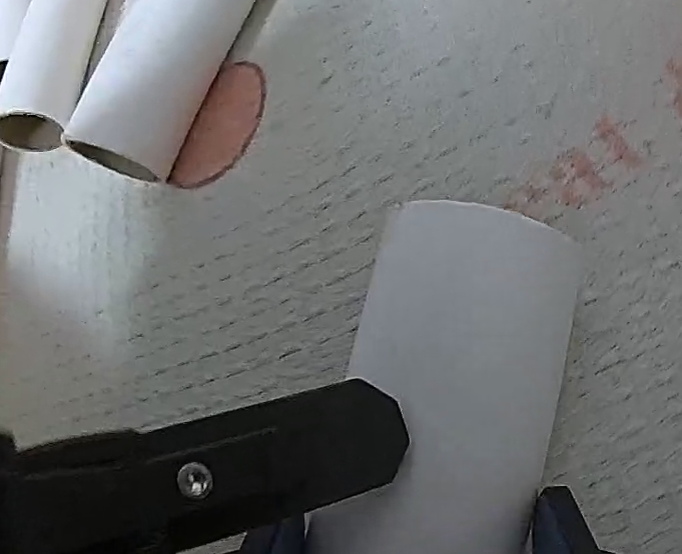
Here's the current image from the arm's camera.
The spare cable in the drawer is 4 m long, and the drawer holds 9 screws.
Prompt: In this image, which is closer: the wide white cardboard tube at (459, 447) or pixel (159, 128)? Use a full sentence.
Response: In the comparison between the wide white cardboard tube at (459, 447) and pixel (159, 128), the closer to the camera is the wide white cardboard tube at (459, 447).

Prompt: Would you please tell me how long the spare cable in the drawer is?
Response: The spare cable in the drawer is 4 m long.

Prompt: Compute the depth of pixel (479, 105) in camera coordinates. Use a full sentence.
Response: The depth at pixel (479, 105) is 16.9 cm.

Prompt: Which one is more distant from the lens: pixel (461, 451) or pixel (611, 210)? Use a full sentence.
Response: Comparing how far pixel (461, 451) and pixel (611, 210) are from the camera, the farther is pixel (611, 210).

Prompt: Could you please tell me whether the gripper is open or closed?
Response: The gripper is open, with its jaws apart on either side of a white tube.

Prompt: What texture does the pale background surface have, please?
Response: Short, dark grain-like streaks

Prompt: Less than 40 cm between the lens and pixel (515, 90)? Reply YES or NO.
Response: YES

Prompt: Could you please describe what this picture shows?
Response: A dark gripper is positioned around a white tube on a pale textured surface, with more white tubes at the upper left and some reddish markings nearby.

